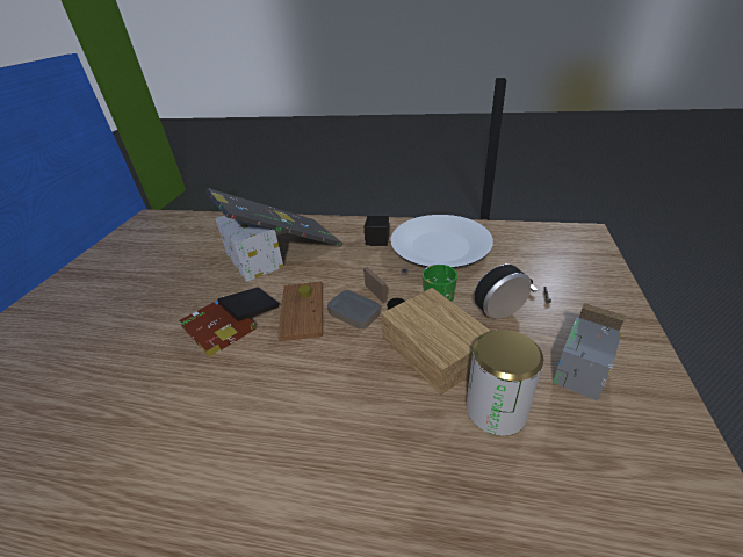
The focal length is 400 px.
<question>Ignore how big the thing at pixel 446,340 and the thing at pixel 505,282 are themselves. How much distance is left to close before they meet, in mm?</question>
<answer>Around 40 millimeters.</answer>
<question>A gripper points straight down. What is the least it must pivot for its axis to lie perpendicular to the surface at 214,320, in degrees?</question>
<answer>Around 0 deg.</answer>
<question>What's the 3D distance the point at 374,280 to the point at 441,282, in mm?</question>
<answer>Around 120 millimeters.</answer>
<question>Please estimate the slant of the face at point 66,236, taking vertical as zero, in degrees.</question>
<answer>Around 0 deg.</answer>
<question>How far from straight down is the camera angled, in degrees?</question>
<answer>Around 53 deg.</answer>
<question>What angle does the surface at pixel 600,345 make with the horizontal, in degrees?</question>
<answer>Around 0 deg.</answer>
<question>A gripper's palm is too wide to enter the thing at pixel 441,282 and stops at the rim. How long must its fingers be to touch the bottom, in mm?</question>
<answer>Around 42 millimeters.</answer>
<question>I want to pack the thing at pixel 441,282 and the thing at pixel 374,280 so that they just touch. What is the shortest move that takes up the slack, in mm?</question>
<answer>Around 61 millimeters.</answer>
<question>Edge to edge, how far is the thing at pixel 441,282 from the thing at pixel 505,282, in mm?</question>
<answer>Around 38 millimeters.</answer>
